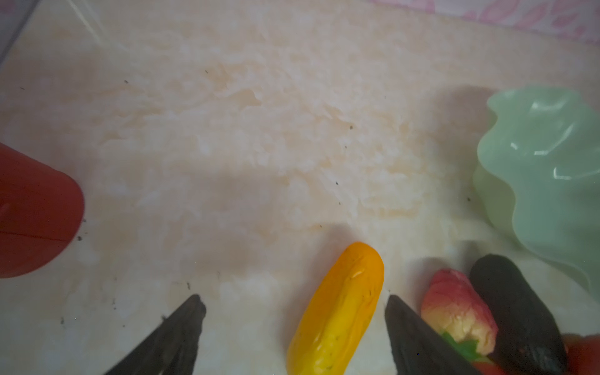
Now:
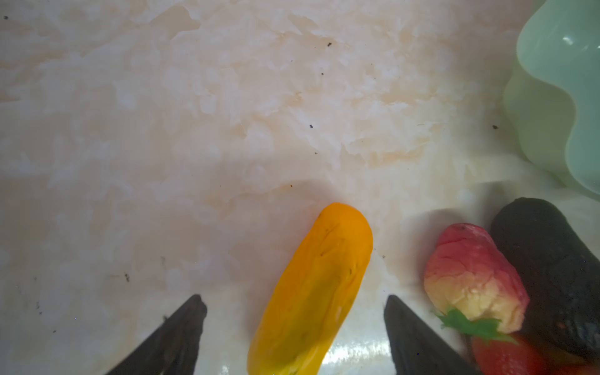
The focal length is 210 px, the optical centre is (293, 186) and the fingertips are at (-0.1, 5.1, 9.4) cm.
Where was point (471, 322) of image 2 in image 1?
[457, 344]
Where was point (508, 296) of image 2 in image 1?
[483, 323]
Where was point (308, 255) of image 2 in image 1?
[338, 278]
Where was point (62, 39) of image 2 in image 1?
[163, 101]
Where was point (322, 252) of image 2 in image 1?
[351, 275]
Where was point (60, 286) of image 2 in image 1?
[134, 287]
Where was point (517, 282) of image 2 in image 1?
[488, 314]
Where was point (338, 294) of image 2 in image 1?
[361, 309]
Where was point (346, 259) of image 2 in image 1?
[367, 283]
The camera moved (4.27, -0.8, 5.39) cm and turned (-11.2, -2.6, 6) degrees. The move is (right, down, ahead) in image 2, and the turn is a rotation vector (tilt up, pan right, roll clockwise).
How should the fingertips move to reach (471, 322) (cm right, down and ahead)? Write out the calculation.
In image 1: (457, 344)
Lens distortion: small, but non-square pixels can throw off triangulation
Estimated depth ≈ 12.7 cm
Right of the camera ≈ 10.8 cm
Down from the camera ≈ 7.7 cm
From the fingertips = (right, down, depth) - fingertips = (10.8, 7.7, 12.7) - (-0.1, 5.1, 9.4) = (10.9, 2.6, 3.3) cm
Between the fingers? no
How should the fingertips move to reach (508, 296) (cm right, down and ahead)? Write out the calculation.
In image 1: (483, 323)
Lens distortion: small, but non-square pixels can throw off triangulation
Estimated depth ≈ 12.2 cm
Right of the camera ≈ 12.6 cm
Down from the camera ≈ 5.9 cm
From the fingertips = (right, down, depth) - fingertips = (12.6, 5.9, 12.2) - (-0.1, 5.1, 9.4) = (12.7, 0.8, 2.8) cm
Between the fingers? no
